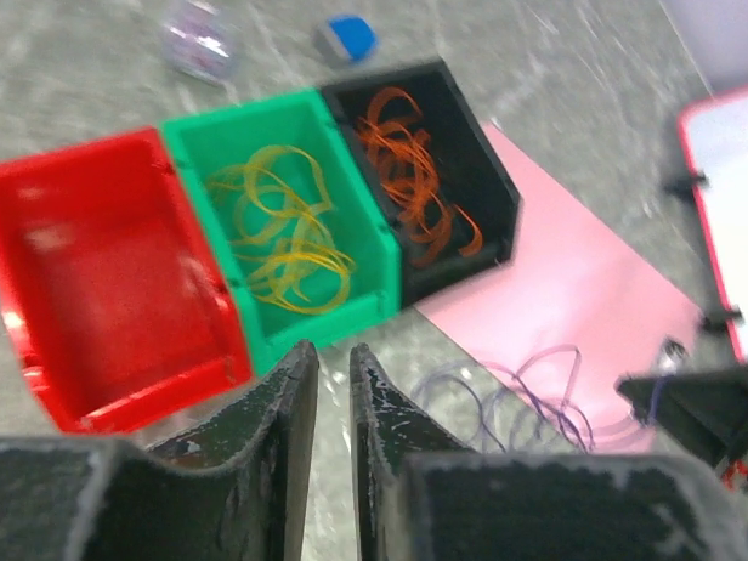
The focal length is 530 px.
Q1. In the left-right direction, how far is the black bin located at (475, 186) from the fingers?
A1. Right 10.8 centimetres

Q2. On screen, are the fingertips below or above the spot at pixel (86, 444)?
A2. Above

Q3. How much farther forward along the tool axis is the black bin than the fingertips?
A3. 27.3 centimetres

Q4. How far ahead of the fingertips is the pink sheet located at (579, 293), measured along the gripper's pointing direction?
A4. 23.7 centimetres

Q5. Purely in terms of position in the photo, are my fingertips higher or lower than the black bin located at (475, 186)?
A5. Lower

